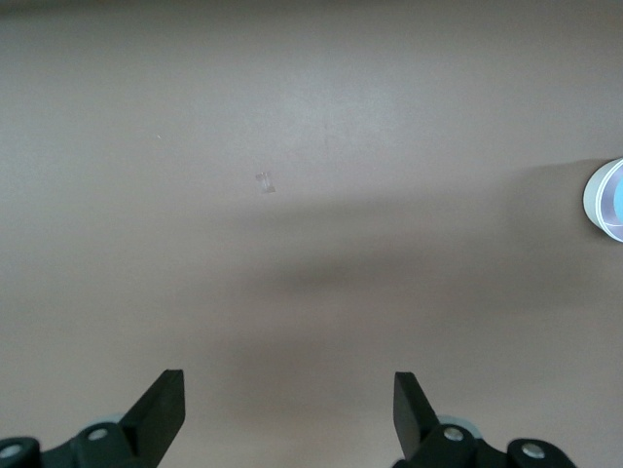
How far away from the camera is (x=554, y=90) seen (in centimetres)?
49.0

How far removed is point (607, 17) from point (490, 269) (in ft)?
1.14

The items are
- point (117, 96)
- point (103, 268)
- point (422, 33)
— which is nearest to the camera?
point (422, 33)

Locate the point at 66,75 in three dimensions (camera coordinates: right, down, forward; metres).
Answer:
(-0.341, -0.224, 0.514)

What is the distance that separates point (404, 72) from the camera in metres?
0.49

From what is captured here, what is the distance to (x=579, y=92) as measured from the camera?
19.24 inches

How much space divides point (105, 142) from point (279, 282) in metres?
0.32

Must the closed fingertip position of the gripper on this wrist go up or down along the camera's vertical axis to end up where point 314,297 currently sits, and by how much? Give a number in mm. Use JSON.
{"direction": "down", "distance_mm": 26}

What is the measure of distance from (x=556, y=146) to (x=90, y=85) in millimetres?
642

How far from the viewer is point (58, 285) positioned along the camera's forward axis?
1.895 ft

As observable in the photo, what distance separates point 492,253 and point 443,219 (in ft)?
0.28

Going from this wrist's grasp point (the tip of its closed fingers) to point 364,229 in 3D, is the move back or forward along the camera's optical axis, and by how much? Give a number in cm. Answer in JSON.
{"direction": "forward", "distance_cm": 37.5}

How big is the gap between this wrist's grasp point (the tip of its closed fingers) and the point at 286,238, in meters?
0.39

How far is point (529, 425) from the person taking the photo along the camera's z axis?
58.6 cm

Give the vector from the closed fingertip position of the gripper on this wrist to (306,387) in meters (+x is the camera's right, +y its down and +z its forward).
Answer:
(-0.003, 0.173, 0.428)

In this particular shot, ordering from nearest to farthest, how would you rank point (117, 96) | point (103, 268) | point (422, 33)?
point (422, 33) → point (117, 96) → point (103, 268)

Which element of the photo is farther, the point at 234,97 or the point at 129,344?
the point at 129,344

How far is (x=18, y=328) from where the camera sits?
1.955ft

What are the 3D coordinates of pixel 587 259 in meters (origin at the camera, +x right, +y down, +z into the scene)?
(0.389, 0.031, 0.533)

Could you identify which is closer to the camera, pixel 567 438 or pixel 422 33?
pixel 422 33

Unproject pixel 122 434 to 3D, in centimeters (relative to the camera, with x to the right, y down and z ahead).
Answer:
(-5.5, 5.6, 10.6)

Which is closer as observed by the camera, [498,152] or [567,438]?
[498,152]

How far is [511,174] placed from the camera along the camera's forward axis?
0.51 m

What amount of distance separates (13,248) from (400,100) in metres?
0.61

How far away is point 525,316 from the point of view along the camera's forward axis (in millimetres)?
553

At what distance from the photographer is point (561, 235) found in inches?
20.77

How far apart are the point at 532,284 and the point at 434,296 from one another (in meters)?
0.14
